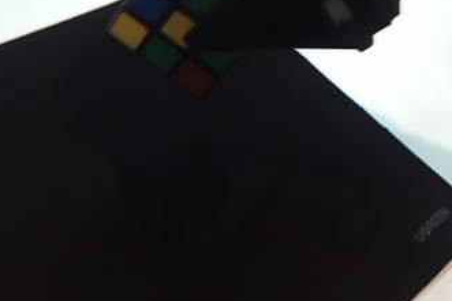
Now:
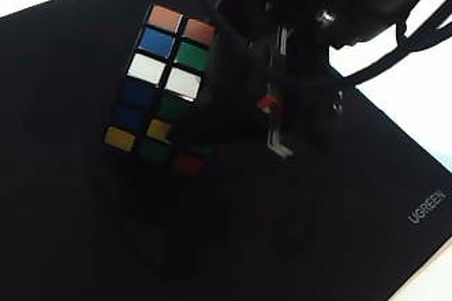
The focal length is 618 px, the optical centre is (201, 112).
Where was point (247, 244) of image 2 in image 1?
[258, 259]
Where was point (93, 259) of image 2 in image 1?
[106, 275]
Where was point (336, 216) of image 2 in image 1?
[345, 232]
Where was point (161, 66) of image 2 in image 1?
moved
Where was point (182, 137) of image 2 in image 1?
moved
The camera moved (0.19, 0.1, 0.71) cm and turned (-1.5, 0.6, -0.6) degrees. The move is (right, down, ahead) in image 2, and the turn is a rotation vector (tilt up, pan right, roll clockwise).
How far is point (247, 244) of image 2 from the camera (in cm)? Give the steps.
Match in image 1: (258, 259)
Lens distortion: small
Without the rotation = (258, 259) rotated by (1.5, -0.6, 0.6) degrees = (250, 242)
Parallax in x = 250 - 247 = 3 px, too small to triangulate
Estimated depth ≈ 34.5 cm
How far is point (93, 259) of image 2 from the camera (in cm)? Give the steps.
Match in image 1: (106, 275)
Lens distortion: small
Without the rotation = (106, 275) rotated by (1.5, -0.6, 0.6) degrees = (98, 257)
Parallax in x = 98 - 93 = 5 px, too small to triangulate
Estimated depth ≈ 31.8 cm
